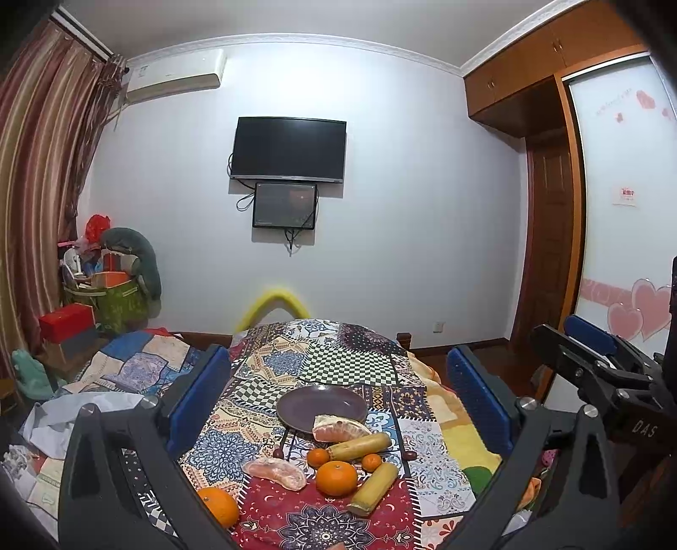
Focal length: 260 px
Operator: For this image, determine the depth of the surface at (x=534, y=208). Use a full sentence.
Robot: The range from the camera to the surface at (x=534, y=208) is 1.77 m.
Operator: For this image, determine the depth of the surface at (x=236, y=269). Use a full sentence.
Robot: The range from the camera to the surface at (x=236, y=269) is 1.62 m.
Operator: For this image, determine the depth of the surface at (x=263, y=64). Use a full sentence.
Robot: The range from the camera to the surface at (x=263, y=64) is 1.38 m.
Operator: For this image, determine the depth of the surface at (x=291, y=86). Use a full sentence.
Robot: The range from the camera to the surface at (x=291, y=86) is 1.46 m.
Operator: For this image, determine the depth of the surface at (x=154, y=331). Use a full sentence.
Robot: The range from the camera to the surface at (x=154, y=331) is 1.00 m.
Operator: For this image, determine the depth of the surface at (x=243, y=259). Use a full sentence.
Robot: The range from the camera to the surface at (x=243, y=259) is 1.62 m.
